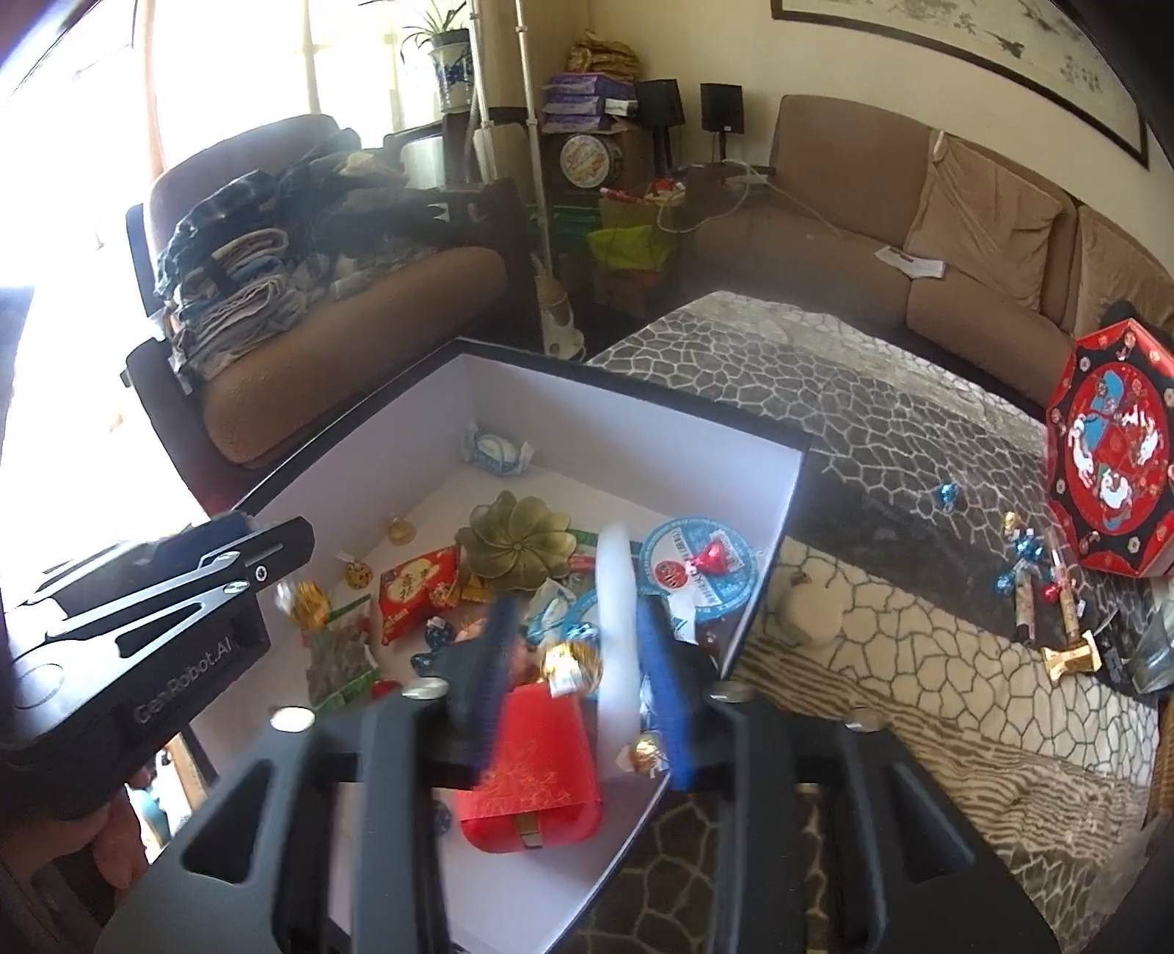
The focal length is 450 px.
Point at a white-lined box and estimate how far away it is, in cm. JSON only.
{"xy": [646, 434], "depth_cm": 31.1}
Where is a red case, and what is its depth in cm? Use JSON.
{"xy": [533, 786], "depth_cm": 15.2}
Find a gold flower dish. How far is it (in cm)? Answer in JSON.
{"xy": [514, 544], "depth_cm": 32.4}
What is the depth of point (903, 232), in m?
1.005
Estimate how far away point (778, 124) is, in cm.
116.4
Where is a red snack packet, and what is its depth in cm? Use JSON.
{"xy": [415, 591], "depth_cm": 28.0}
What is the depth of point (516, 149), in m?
1.122
